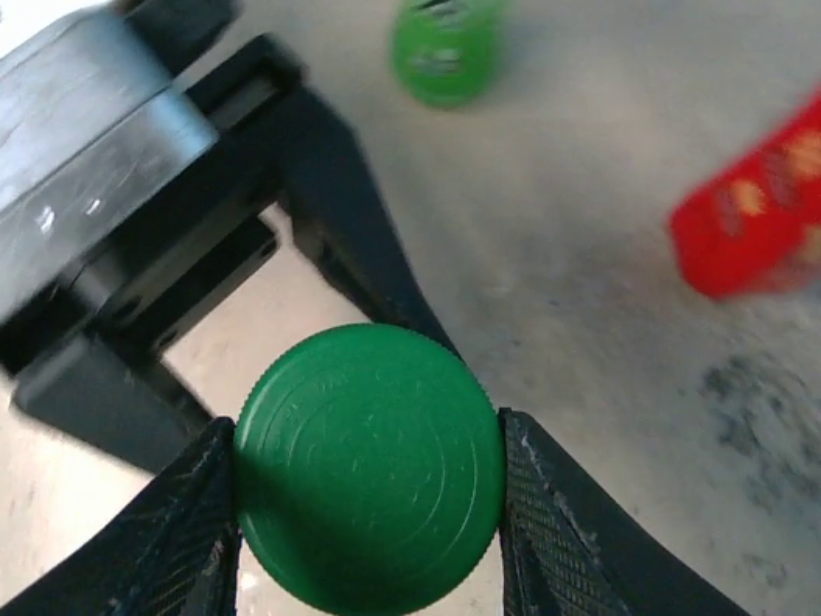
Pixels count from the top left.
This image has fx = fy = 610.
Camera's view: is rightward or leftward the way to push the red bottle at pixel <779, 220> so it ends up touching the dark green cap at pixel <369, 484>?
leftward
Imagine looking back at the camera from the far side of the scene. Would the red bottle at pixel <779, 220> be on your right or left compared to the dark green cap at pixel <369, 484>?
left
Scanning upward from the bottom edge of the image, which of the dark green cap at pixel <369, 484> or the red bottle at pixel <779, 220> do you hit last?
the red bottle
